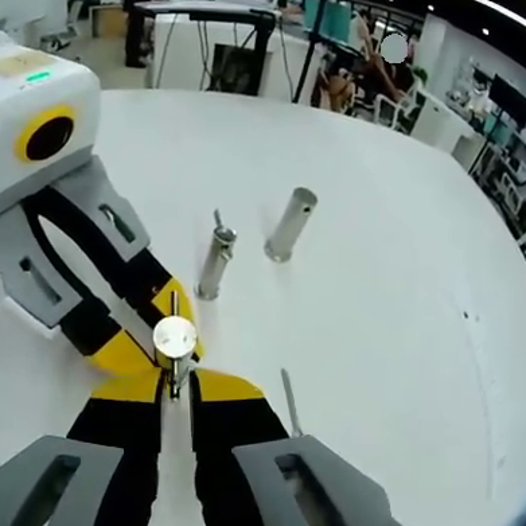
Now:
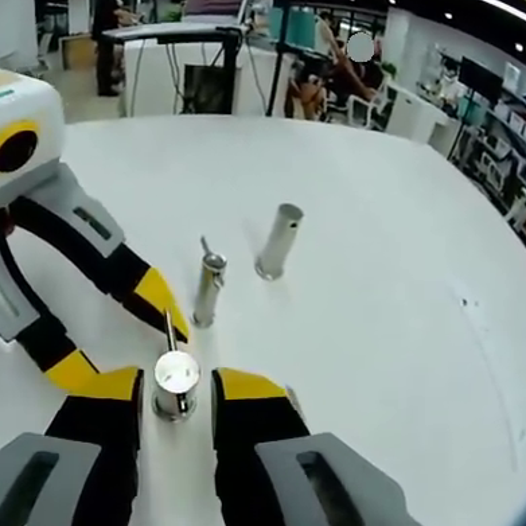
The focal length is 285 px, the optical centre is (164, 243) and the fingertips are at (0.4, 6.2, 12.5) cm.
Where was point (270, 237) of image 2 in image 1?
[283, 219]
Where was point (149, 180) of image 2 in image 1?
[170, 153]
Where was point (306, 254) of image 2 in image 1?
[315, 241]
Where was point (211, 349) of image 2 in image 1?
[213, 323]
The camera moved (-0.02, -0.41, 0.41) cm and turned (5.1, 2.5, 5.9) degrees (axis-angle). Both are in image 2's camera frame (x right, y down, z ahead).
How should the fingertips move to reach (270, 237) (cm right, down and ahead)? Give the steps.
Same point in image 1: (283, 219)
Lens distortion: small
Corrected for the turn = (283, 219) rotated by (-5.1, -2.5, -5.9) degrees = (266, 233)
Disparity in x = 266 - 270 = -4 px, too small to triangulate
Estimated depth ~ 20.8 cm
Right of the camera ~ 8.2 cm
Down from the camera ~ -0.5 cm
Offset = (right, down, depth) - fingertips = (8.2, -0.5, 20.8) - (0.4, 6.2, 12.5) = (7.8, -6.7, 8.3) cm
Between the fingers? no
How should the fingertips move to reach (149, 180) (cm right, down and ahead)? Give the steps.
Same point in image 1: (170, 153)
Lens distortion: small
Corrected for the turn = (170, 153) rotated by (-5.1, -2.5, -5.9) degrees = (150, 181)
Disparity in x = 150 - 149 = 1 px, too small to triangulate
Estimated depth ~ 32.9 cm
Right of the camera = (x - centre x) * depth / focal length = (149 - 164) * 32.9 / 285 = -1.7 cm
Down from the camera = (y - centre y) * depth / focal length = (180 - 243) * 32.9 / 285 = -7.3 cm
Offset = (right, down, depth) - fingertips = (-1.7, -7.3, 32.9) - (0.4, 6.2, 12.5) = (-2.1, -13.5, 20.4) cm
Between the fingers? no
